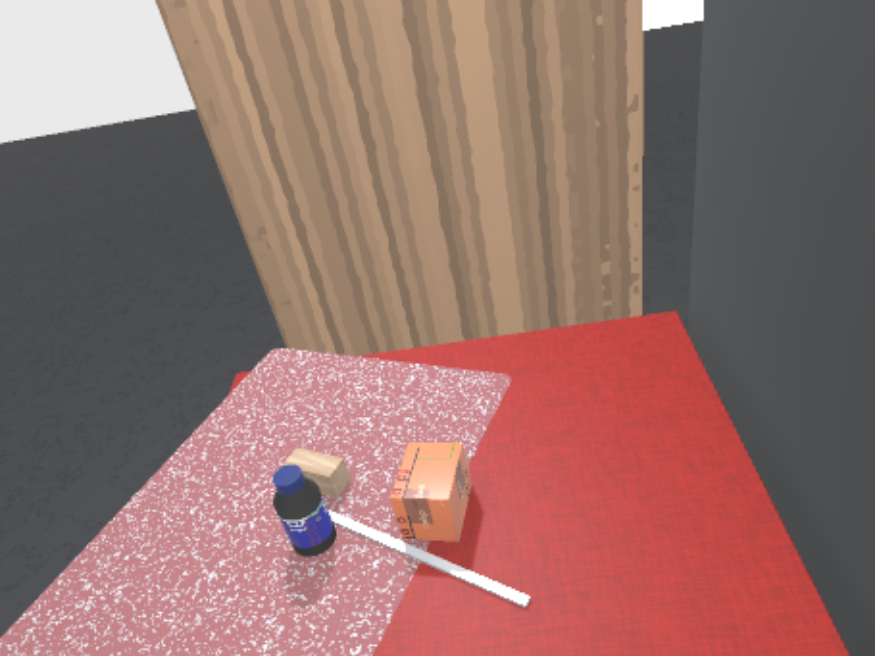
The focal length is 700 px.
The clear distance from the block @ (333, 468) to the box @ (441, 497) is 9 centimetres.
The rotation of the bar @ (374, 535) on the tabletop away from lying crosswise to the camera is 34 degrees.
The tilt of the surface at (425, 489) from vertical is 88 degrees.
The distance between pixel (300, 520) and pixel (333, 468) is 10 centimetres.
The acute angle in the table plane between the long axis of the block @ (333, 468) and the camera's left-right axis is 26 degrees.
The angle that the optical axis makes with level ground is 33 degrees.
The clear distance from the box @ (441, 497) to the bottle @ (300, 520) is 8 centimetres.
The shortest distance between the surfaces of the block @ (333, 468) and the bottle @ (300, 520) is 3 centimetres.
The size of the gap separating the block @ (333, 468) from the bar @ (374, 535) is 2 centimetres.
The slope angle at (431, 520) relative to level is 90 degrees.
